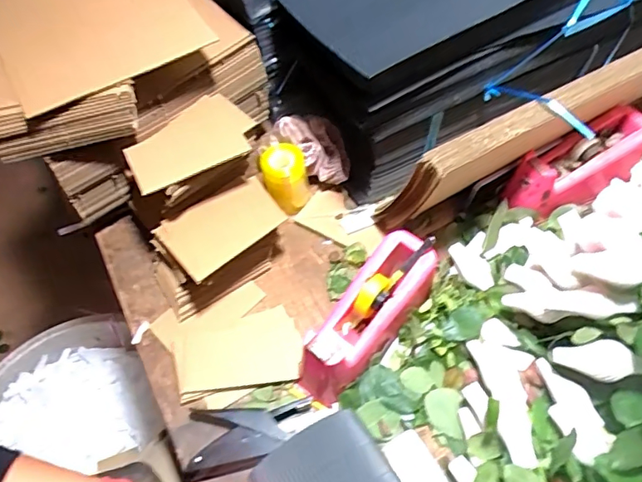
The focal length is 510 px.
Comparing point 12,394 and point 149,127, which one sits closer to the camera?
point 149,127

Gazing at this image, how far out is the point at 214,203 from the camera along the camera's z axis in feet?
2.252

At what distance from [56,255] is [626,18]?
1.924 metres

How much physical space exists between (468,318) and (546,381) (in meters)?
0.105

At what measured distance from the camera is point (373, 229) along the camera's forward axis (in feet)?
2.425

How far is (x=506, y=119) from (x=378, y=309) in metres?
0.258

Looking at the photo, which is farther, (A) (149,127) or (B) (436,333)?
(A) (149,127)

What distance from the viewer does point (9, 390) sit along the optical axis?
115.9 centimetres

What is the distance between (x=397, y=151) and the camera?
2.261 ft

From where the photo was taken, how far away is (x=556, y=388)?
1.835 ft

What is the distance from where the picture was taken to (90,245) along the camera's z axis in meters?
1.966

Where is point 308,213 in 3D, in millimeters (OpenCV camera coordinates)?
(-19, -41, 763)

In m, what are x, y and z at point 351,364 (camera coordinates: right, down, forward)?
(0.034, 0.136, 0.567)

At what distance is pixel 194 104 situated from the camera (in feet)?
2.259

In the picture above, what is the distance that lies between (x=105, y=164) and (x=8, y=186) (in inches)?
61.30

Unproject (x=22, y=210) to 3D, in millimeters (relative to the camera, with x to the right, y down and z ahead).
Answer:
(-1147, -119, 1950)

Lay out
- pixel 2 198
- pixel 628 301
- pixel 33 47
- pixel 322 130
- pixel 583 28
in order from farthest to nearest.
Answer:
pixel 2 198 > pixel 33 47 > pixel 322 130 > pixel 583 28 > pixel 628 301

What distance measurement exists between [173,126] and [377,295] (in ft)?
1.138

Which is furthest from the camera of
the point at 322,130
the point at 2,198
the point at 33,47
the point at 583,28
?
the point at 2,198

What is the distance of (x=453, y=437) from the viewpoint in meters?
0.584

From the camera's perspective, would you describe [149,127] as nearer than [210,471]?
No

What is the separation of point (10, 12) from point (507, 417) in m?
0.947

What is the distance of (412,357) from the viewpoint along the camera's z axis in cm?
61.6
